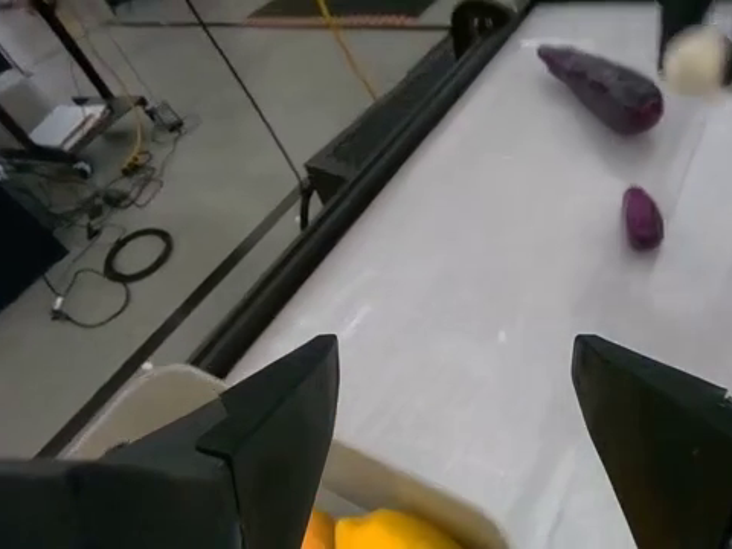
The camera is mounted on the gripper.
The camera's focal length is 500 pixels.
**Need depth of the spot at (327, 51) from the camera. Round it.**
10 feet

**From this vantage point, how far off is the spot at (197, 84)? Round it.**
10 feet

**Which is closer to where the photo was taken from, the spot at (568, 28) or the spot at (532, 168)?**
The spot at (532, 168)

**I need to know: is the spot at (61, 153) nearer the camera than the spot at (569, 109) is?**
No

